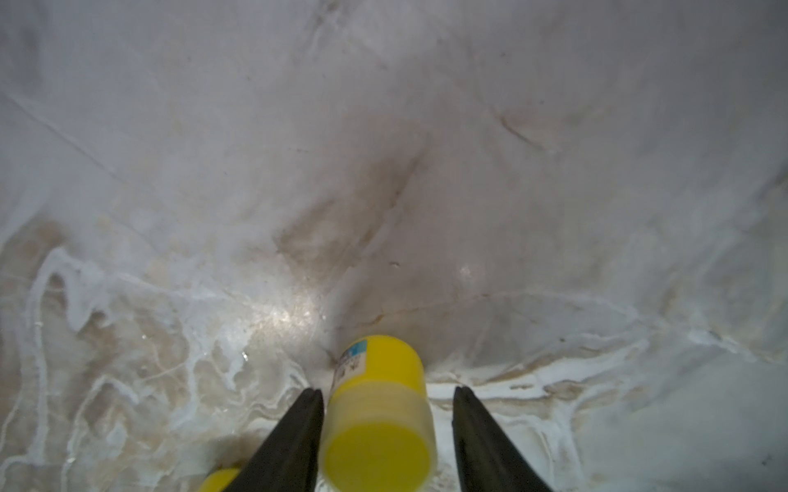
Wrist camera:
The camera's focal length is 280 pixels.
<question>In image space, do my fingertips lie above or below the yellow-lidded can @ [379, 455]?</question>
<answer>above</answer>
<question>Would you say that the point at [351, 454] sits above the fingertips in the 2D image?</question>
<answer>no</answer>
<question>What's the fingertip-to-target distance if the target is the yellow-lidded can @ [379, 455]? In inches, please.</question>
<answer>0.7 in</answer>
